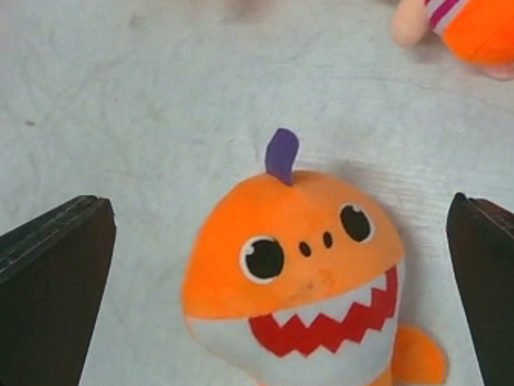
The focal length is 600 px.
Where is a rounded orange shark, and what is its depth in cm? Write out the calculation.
Location: (295, 273)
Opposite edges: (214, 353), (401, 282)
Span in the image = √((401 - 214)² + (353 - 282)²) = 200 px
True span ≈ 10.7 cm
Distance = focal length × true span / span in the image = 600 × 10.7 / 200 = 32.1 cm
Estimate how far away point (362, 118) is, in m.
0.401
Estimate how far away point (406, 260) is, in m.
0.367
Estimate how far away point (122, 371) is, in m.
0.425
